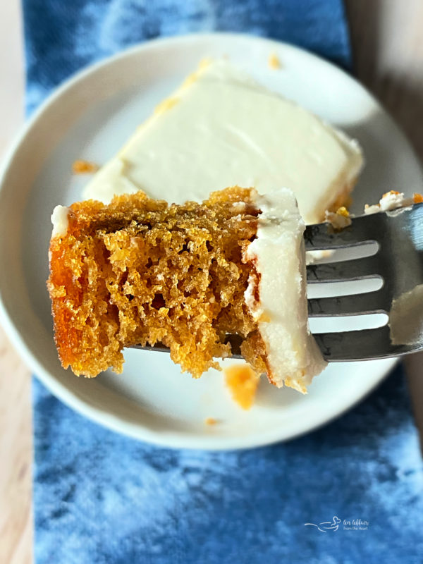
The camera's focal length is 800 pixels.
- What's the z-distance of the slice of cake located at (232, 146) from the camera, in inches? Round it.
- 12 inches
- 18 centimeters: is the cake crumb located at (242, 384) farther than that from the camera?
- Yes
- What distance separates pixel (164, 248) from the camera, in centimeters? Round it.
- 22 centimeters
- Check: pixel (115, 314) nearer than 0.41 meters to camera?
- Yes
